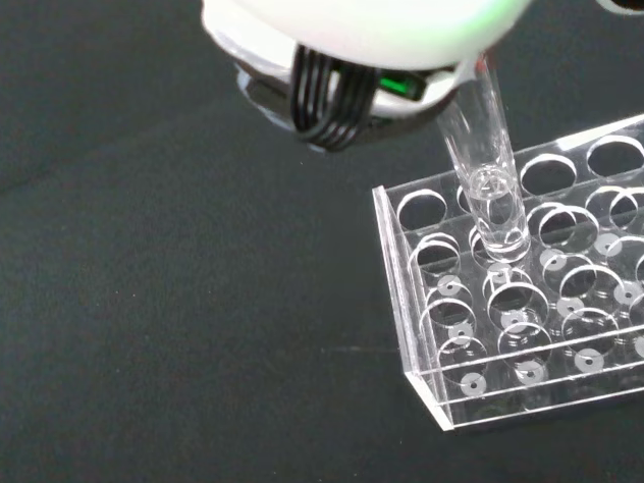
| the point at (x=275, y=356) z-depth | 12.3 inches |
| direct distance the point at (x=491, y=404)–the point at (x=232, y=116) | 9.7 inches |
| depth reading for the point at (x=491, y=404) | 10.4 inches |
